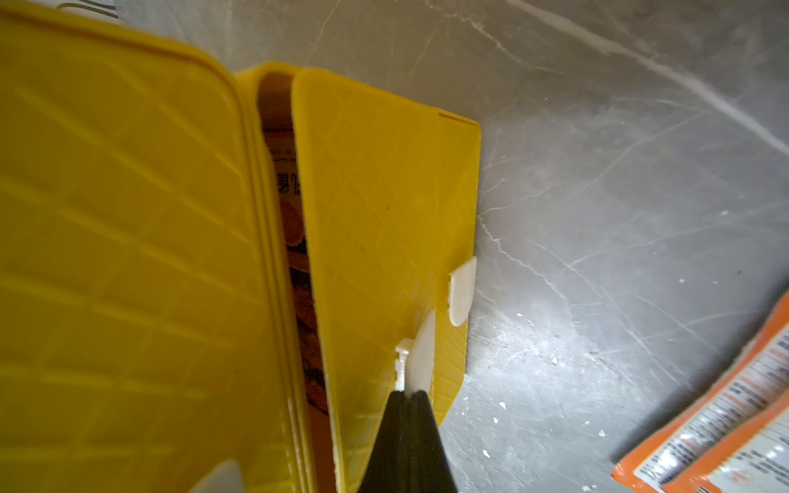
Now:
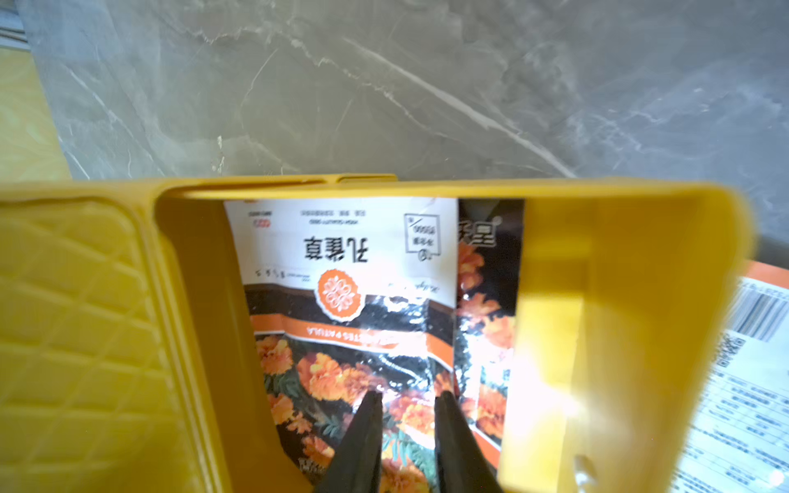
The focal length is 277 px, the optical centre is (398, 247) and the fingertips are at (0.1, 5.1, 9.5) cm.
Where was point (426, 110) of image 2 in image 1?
[525, 39]
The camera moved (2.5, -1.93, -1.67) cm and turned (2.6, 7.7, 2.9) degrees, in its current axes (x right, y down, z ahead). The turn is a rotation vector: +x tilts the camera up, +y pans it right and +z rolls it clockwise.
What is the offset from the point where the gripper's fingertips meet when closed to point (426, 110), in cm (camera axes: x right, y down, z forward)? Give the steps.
Match in image 1: (525, 39)
Lens distortion: small
Corrected for the turn = (525, 39) rotated by (-2.6, -7.7, -2.9) degrees = (470, 62)
Disparity in y = 62 − 110 = -48 px
Pixels from centre = 62 − 247 = -185 px
Depth = (focal length × move down − pixels from centre × move ahead) / disparity = (277 × (-1.93) − (-185) × (-1.67)) / (-48) = (-534.61 − 308.95) / (-48) = -843.56 / (-48) = 17.6 cm
Right of the camera ≈ 1.8 cm
Down from the camera ≈ -8.1 cm
From the fingertips = (right, down, depth) − fingertips = (1.8, -8.1, 17.6) − (0.1, 5.1, 9.5) = (1.7, -13.2, 8.1) cm
Between the fingers? no
